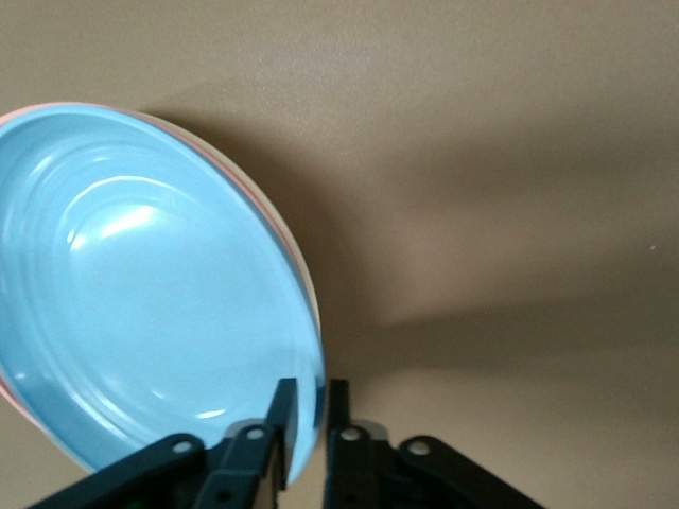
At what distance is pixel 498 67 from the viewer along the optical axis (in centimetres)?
16.0

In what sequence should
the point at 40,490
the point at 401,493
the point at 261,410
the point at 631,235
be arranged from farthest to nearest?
the point at 40,490 > the point at 261,410 > the point at 631,235 > the point at 401,493

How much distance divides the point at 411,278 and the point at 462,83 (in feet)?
0.286

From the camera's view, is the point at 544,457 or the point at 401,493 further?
the point at 544,457

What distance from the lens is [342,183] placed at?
0.621 ft

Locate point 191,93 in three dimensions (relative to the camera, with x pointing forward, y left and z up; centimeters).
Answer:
(19.3, 7.1, 7.7)

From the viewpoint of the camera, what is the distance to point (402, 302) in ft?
0.654

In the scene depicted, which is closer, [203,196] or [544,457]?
[203,196]

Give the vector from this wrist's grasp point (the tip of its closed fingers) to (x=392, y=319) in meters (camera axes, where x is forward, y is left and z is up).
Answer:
(0.039, -0.035, 0.028)

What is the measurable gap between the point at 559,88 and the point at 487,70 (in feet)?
0.093

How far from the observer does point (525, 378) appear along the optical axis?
196 mm

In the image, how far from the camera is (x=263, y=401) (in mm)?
195

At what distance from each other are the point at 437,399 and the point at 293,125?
0.501 ft

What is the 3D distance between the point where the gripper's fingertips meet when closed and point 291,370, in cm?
2.7

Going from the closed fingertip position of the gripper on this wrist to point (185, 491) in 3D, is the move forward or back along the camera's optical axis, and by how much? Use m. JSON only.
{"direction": "back", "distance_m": 0.059}

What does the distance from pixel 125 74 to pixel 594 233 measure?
0.745ft

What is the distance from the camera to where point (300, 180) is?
7.61 inches

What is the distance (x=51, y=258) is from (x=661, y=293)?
281 mm

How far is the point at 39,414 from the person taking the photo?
8.57 inches

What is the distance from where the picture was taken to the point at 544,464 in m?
0.208

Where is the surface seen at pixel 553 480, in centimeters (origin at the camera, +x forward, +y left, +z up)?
(20.9, -10.9, -11.6)

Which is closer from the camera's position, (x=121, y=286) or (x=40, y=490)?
(x=121, y=286)

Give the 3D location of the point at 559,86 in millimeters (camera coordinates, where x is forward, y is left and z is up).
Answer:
(157, -84, 66)

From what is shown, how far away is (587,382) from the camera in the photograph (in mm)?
190

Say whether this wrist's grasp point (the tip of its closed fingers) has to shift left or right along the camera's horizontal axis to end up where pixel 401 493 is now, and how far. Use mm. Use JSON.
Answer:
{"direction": "right", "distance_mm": 26}

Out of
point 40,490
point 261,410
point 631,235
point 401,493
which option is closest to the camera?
point 401,493
